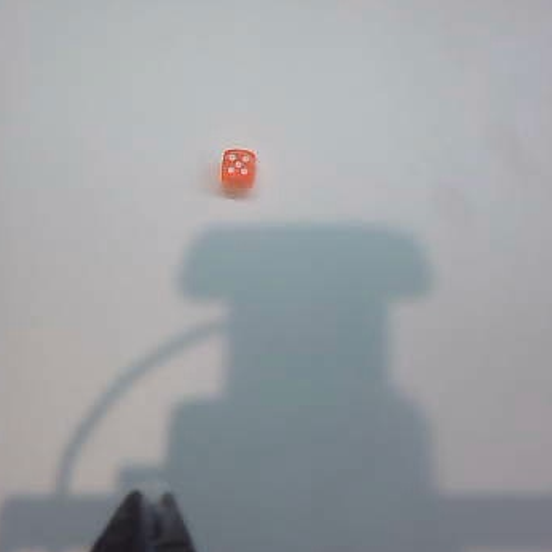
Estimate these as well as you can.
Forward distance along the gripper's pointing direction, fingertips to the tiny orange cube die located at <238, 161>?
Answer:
17.5 centimetres
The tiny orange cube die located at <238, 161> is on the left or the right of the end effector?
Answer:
Right
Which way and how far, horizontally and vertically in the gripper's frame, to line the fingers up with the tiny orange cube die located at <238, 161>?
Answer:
Right 1.3 centimetres, then down 4.2 centimetres
